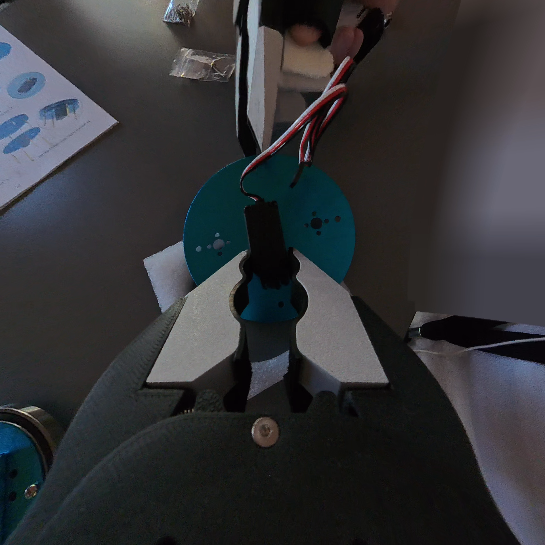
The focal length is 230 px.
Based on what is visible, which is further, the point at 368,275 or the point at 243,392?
the point at 368,275

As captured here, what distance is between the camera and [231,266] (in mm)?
114

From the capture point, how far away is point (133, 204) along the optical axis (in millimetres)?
194

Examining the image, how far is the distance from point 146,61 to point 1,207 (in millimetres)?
206

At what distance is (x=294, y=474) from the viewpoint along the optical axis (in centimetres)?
4.4

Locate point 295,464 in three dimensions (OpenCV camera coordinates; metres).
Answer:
(0.005, 0.038, 0.045)

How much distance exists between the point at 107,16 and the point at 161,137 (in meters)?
0.213

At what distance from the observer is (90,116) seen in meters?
0.227

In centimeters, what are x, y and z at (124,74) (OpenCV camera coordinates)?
(-15.8, -21.1, 24.4)

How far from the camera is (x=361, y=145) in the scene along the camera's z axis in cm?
20.3

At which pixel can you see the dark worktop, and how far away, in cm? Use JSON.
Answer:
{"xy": [118, 236], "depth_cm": 18.6}

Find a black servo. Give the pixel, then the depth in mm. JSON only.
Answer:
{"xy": [262, 227], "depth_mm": 128}

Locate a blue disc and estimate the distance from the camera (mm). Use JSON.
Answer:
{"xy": [312, 191], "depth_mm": 162}

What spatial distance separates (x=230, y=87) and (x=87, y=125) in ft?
0.475

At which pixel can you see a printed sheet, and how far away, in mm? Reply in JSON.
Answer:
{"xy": [44, 118], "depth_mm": 229}

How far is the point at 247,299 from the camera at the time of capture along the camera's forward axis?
11.1 centimetres

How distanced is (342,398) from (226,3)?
421mm

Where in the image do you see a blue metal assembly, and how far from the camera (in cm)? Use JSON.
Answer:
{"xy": [17, 457], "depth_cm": 12.5}

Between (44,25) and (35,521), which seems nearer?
(35,521)

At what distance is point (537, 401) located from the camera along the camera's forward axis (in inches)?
5.20

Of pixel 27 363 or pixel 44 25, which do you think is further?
pixel 44 25

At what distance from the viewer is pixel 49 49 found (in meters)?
0.262
